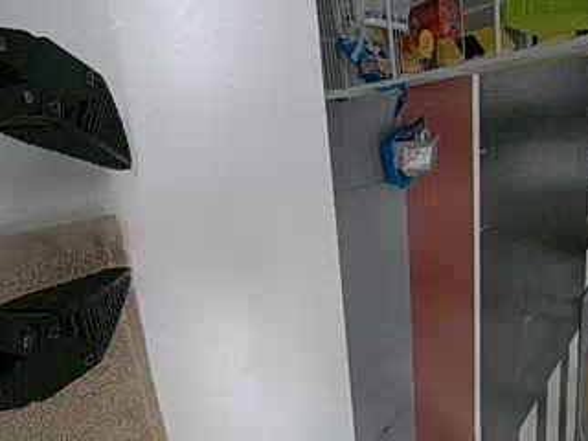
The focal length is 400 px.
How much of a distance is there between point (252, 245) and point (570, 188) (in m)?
5.398

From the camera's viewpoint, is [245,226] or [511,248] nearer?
[245,226]

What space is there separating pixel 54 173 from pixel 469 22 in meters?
1.781

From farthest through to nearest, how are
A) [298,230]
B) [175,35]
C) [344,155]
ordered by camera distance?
1. [344,155]
2. [298,230]
3. [175,35]

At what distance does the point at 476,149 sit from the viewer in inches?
103.39

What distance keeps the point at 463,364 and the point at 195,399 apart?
289.5 centimetres

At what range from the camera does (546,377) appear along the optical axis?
4483mm

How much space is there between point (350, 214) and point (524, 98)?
2441 mm

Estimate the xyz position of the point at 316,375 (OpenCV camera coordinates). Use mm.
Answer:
(18, 129, 331)

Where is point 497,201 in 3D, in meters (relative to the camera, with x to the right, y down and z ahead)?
(1.460, -0.140, 2.954)

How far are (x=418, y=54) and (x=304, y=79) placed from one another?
0.984m

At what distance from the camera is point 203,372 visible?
10.06 inches

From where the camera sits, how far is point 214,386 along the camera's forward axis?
0.262 meters

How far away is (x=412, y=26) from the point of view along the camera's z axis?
1142mm

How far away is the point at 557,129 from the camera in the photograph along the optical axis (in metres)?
4.071

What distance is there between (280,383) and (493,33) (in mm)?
1720

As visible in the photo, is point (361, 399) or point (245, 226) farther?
point (361, 399)

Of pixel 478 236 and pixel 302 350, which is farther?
pixel 478 236

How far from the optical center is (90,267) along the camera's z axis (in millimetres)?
202

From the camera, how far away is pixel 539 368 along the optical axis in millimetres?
4244

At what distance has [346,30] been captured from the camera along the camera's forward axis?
1.333 metres

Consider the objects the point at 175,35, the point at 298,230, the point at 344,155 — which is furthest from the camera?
the point at 344,155

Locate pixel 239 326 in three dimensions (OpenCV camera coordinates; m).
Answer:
(-0.038, 0.073, 0.273)
